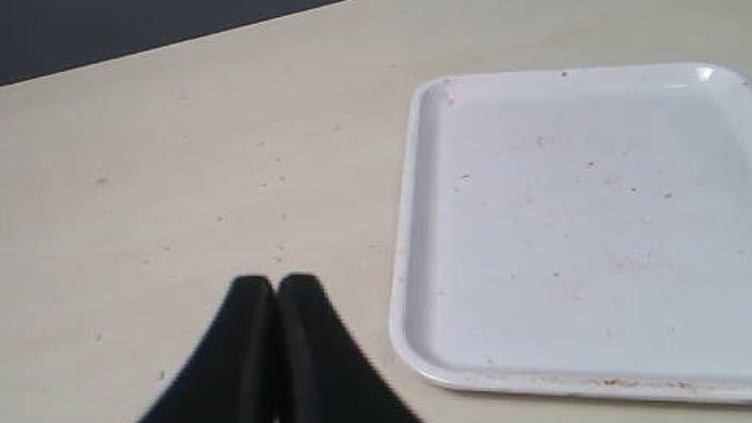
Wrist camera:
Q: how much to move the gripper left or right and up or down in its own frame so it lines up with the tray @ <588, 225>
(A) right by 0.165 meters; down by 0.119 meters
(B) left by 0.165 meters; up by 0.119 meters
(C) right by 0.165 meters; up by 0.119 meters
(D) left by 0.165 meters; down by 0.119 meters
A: A
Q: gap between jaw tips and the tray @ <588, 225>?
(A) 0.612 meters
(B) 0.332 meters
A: B
